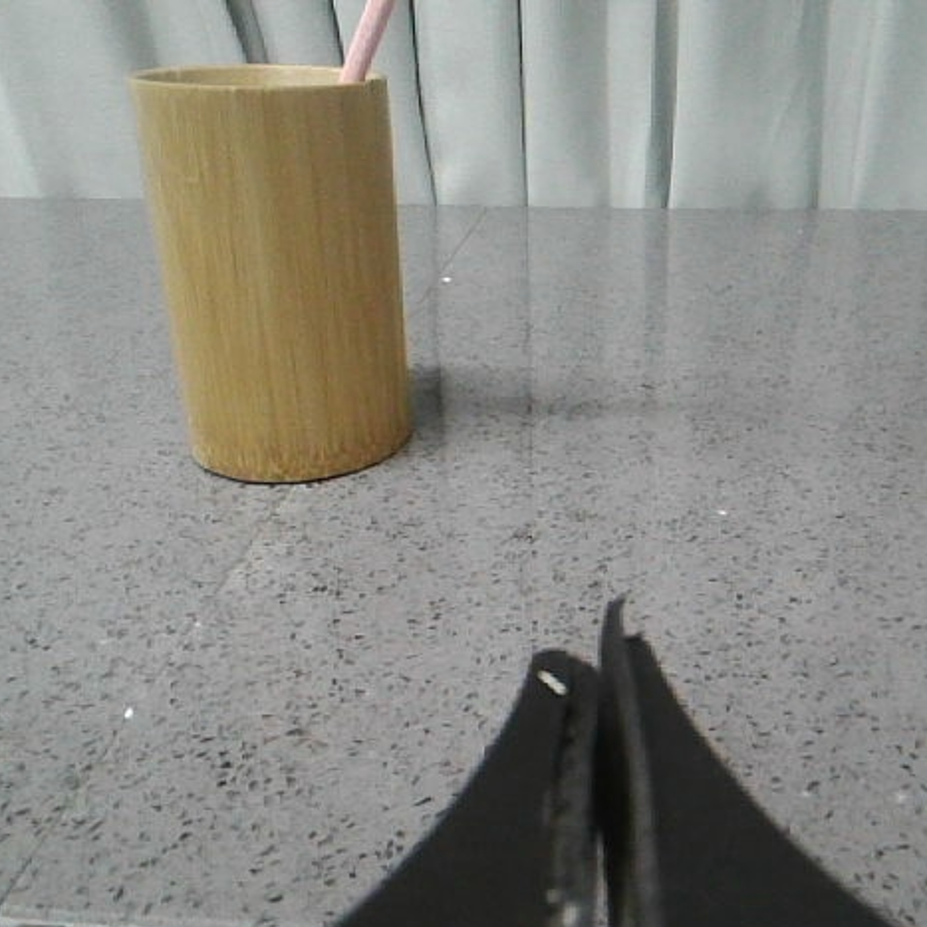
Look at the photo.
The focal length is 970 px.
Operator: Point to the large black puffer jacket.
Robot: There isn't a large black puffer jacket in this view.
